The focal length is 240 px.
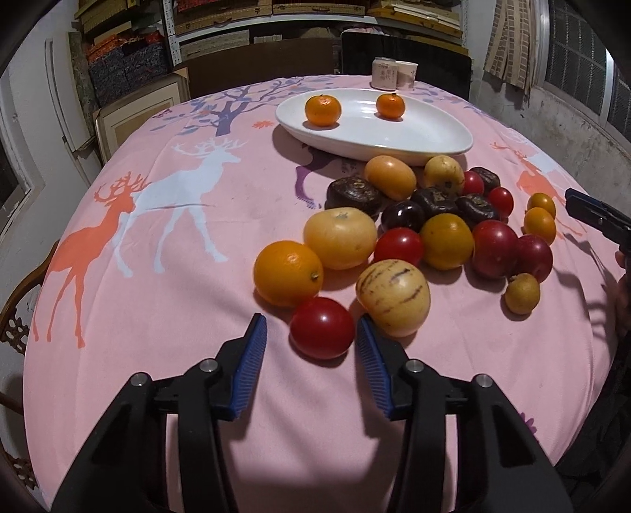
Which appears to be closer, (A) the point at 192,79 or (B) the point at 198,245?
(B) the point at 198,245

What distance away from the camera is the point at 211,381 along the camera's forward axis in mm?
68

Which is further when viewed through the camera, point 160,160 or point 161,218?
point 160,160

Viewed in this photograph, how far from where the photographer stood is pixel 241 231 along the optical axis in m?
0.175

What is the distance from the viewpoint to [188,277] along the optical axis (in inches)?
5.79

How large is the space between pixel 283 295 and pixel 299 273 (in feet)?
0.045

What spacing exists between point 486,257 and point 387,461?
0.429ft

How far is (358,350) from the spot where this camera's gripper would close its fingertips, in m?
0.030

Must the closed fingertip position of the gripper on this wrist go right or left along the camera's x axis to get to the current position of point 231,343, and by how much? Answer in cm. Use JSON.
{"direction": "left", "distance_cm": 3.2}

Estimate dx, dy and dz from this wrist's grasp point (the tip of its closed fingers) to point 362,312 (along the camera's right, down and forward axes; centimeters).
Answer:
(2.9, -0.5, 0.1)

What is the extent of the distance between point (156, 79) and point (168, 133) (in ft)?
3.702

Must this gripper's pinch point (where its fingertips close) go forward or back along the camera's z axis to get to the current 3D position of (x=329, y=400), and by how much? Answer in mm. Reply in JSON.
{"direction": "back", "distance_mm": 31}

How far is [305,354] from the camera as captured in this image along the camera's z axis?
0.382 feet

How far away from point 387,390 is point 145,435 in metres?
0.074

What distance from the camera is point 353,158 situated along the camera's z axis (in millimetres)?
216

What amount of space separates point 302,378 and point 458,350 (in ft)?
0.288

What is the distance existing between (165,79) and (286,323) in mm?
1487

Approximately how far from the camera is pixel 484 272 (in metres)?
0.133

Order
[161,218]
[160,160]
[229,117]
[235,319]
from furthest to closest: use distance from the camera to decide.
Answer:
[229,117]
[160,160]
[161,218]
[235,319]

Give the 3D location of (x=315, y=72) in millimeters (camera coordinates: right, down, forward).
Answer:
(19, -1078, 1090)

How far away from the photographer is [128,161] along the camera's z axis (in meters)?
0.277

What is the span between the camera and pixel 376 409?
0.315 ft

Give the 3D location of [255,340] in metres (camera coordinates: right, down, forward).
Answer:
(-0.024, 0.035, 0.099)

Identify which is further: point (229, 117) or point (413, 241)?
point (229, 117)

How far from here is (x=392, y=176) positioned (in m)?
0.173

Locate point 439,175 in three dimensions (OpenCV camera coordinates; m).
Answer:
(0.107, -0.071, 0.175)

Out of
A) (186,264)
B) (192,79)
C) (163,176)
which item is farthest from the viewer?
(192,79)
